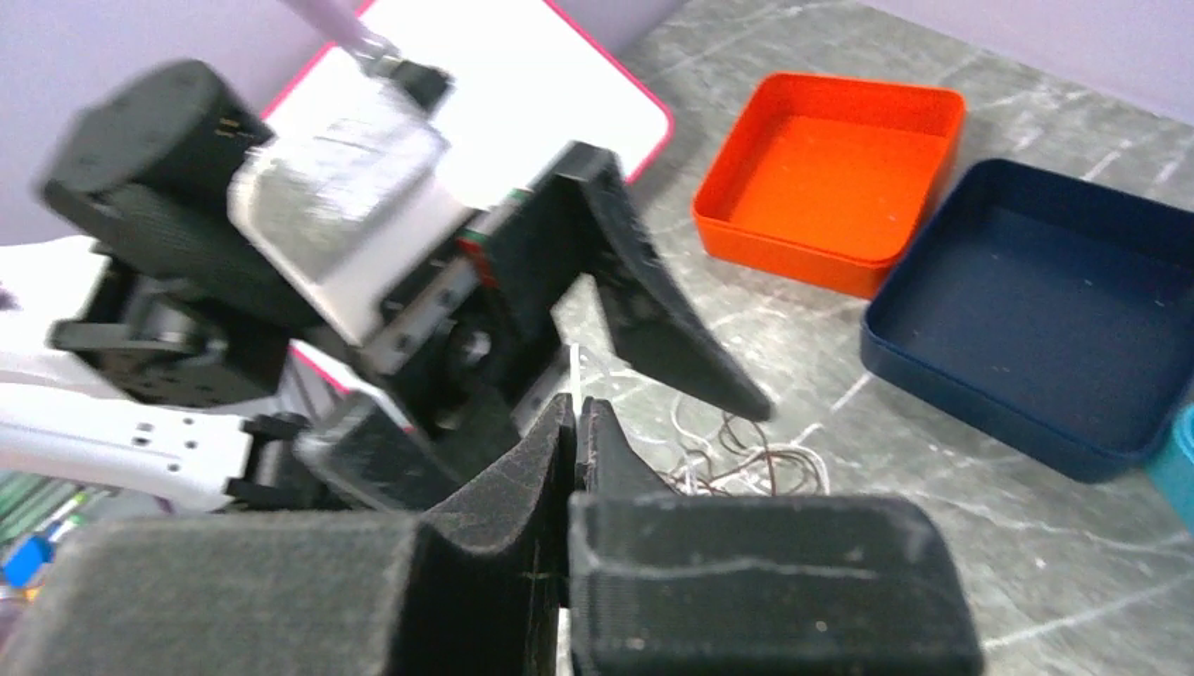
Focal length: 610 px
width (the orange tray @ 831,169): 0.191 m.
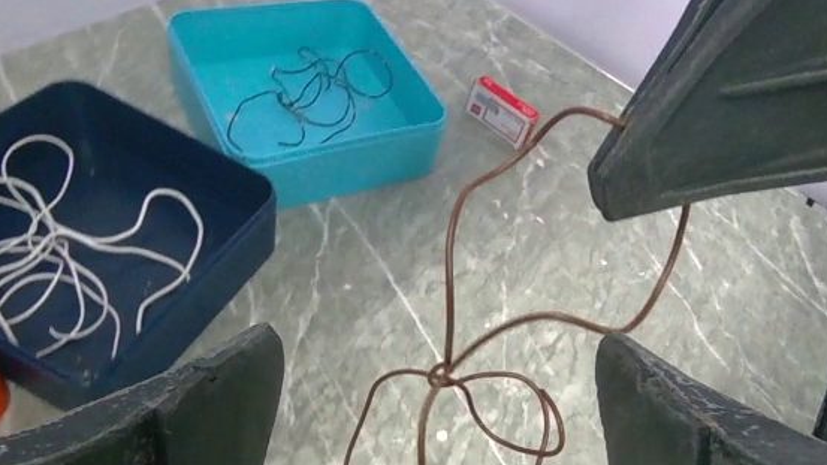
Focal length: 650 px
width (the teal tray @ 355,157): 0.195 m.
